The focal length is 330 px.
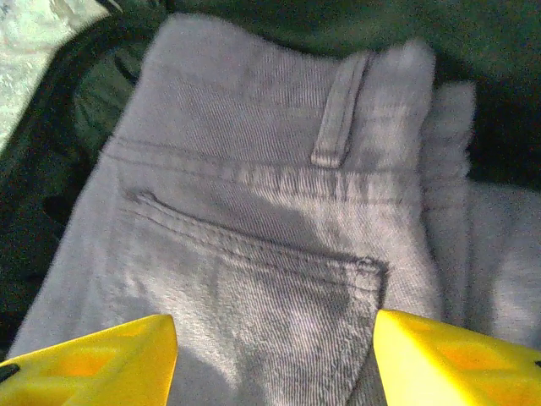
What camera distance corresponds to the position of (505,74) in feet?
0.412

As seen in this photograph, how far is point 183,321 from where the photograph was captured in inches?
5.59

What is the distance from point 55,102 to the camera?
0.749 feet

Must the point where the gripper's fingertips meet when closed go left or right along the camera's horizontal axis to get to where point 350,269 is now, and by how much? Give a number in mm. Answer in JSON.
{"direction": "right", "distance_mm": 27}

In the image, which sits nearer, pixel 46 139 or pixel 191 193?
pixel 191 193

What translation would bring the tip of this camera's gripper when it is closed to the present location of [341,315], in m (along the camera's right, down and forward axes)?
(0.024, 0.004, 0.023)

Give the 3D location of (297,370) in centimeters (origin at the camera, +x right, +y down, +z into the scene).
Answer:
(0.9, 6.2, 12.1)

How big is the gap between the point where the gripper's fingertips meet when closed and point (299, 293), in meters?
0.033

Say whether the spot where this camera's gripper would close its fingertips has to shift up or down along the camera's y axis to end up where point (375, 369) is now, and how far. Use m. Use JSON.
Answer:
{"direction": "down", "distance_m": 0.021}

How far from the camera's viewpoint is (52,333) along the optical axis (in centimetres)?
16.7

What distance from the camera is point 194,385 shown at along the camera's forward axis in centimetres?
13.7

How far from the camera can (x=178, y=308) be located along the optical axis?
0.144m

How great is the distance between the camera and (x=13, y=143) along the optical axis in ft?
0.716

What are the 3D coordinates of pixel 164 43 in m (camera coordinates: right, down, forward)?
(-0.054, -0.081, 0.165)

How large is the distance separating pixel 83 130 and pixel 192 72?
132 millimetres

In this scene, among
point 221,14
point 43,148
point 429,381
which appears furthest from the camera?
point 43,148

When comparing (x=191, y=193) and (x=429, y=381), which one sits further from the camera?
(x=191, y=193)

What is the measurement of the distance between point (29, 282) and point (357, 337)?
0.238m

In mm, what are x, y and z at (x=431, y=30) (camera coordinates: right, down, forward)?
(64, -69, 131)

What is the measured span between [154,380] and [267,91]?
119 millimetres

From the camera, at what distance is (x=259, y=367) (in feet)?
0.420

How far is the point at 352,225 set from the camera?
11.9 cm

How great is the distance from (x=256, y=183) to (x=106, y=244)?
0.087m

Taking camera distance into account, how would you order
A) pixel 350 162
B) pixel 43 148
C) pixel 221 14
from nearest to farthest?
pixel 350 162 → pixel 221 14 → pixel 43 148

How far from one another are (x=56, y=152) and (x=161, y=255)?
0.144 m

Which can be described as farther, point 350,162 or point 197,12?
point 197,12
